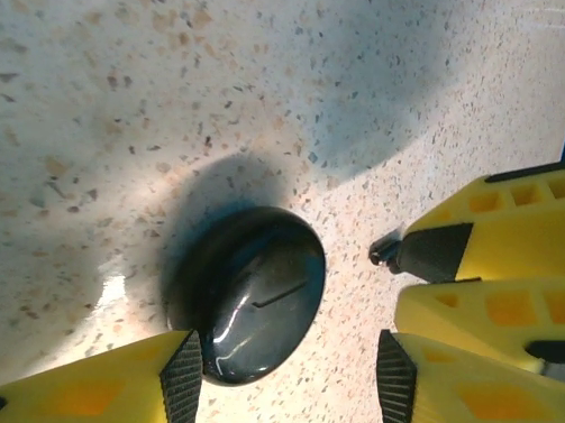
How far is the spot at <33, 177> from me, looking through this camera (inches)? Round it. 3 in
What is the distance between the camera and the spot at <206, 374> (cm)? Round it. 11 cm
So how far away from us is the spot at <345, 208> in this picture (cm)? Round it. 17 cm
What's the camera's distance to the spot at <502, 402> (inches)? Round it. 3 in
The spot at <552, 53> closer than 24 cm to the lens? no
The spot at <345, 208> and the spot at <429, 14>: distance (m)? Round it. 0.09 m
